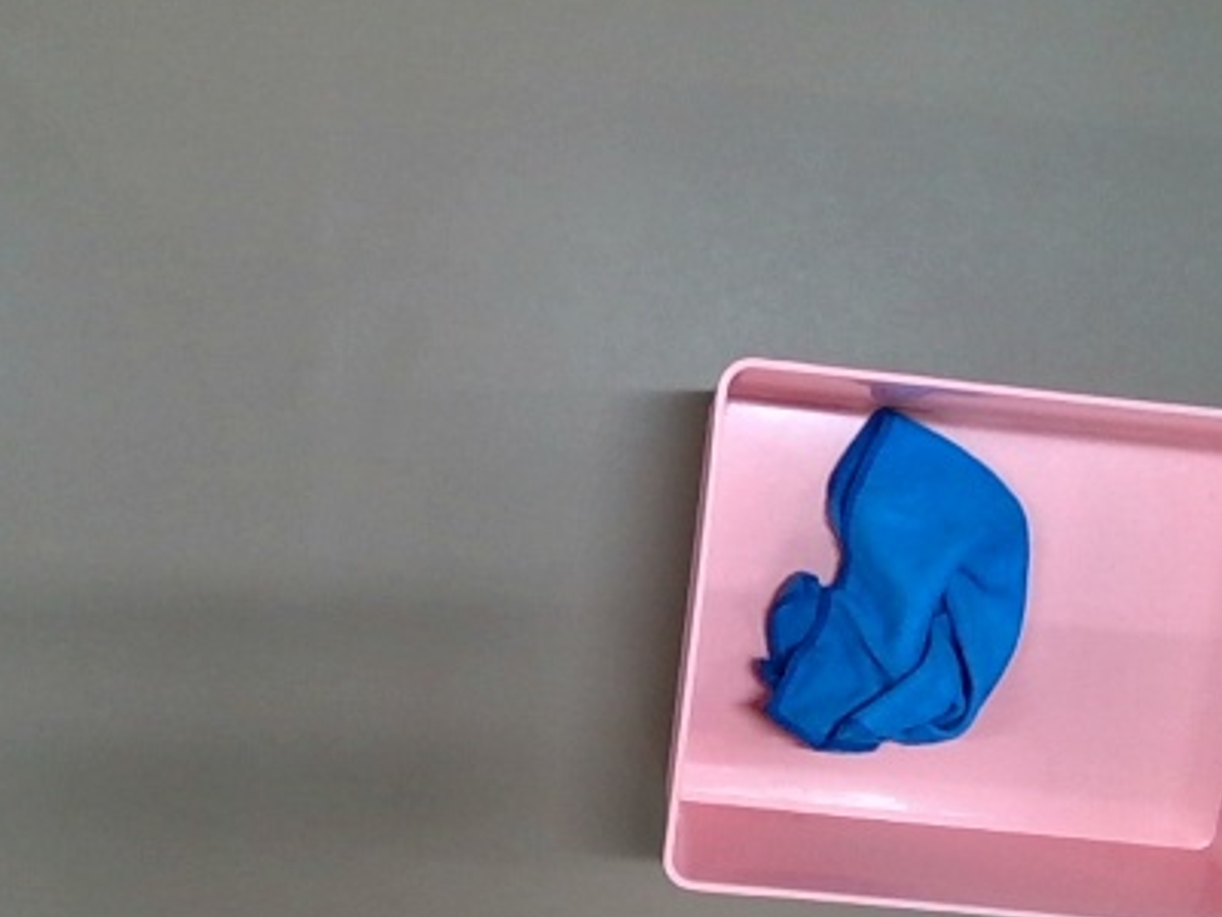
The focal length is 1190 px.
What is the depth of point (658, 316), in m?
0.608
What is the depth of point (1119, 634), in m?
0.628
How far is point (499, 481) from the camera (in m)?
0.620
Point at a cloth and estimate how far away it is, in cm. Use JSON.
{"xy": [890, 652], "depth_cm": 58.5}
